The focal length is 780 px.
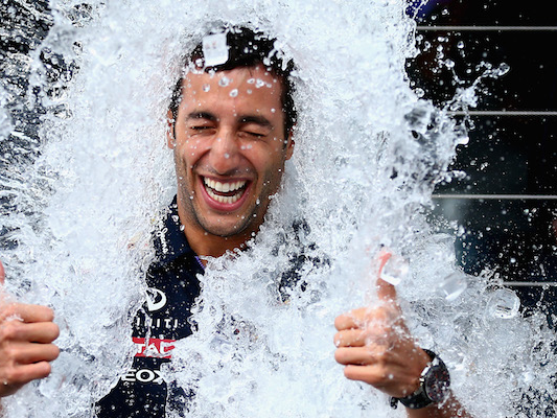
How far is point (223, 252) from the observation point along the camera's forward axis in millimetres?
2316

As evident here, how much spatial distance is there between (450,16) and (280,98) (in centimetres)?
69

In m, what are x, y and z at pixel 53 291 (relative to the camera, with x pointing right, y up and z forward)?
(-0.58, -0.21, 1.99)

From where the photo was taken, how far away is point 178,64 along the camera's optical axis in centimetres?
229

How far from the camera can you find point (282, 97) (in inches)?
89.8

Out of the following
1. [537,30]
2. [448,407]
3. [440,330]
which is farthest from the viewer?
[537,30]

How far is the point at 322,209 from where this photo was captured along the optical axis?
2.28 metres

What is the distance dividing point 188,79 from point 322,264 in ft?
2.15

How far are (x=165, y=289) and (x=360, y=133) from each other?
2.31ft

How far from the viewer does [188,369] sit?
2073 millimetres

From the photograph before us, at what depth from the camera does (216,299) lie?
2.18m

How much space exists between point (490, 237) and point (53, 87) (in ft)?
5.03

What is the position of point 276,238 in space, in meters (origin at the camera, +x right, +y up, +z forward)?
(-0.01, -0.09, 2.29)

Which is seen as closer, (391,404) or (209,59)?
(391,404)

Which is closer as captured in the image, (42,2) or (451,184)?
(42,2)

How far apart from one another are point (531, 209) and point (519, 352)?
1.79 feet

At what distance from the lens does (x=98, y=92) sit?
227 cm

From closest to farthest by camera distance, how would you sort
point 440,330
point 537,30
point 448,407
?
point 448,407, point 440,330, point 537,30

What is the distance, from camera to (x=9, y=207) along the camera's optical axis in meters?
2.31

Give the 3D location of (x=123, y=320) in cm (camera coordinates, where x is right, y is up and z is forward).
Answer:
(-42, -30, 209)

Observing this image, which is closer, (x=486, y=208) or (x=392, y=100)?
(x=392, y=100)

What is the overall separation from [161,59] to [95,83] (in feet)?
0.68

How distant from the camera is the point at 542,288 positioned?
103 inches
